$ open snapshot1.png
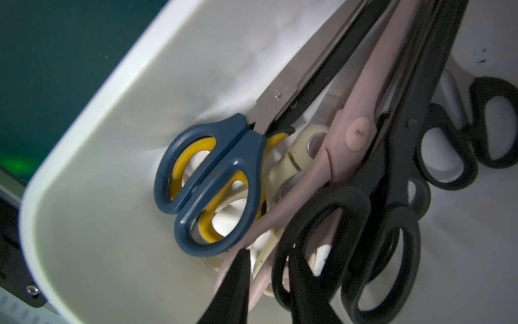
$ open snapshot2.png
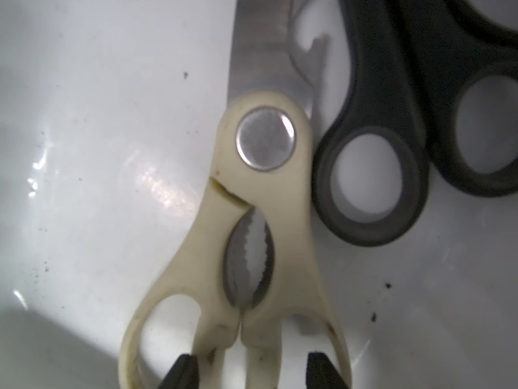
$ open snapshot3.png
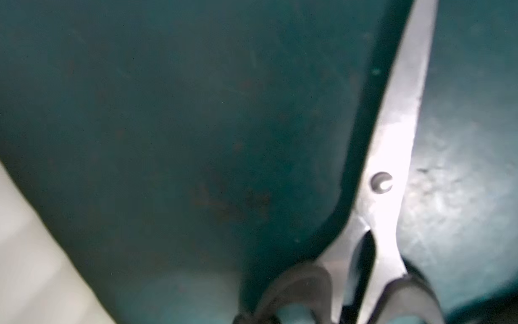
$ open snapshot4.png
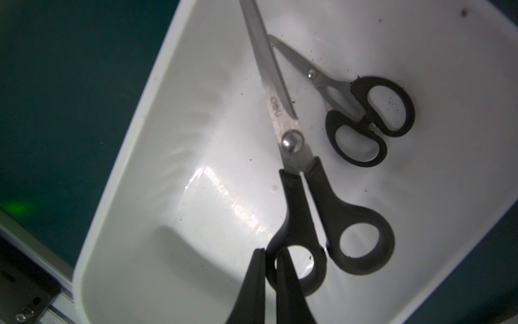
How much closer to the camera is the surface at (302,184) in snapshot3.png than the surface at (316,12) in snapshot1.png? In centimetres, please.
2.3 centimetres

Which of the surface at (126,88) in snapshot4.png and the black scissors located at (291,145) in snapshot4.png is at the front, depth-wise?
the black scissors located at (291,145) in snapshot4.png

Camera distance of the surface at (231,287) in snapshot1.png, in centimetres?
6.7 centimetres

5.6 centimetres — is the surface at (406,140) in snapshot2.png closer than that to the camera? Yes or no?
no

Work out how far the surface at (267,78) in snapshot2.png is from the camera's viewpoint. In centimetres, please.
8.6 centimetres

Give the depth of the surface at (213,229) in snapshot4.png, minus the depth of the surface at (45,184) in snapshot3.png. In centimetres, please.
7.3 centimetres

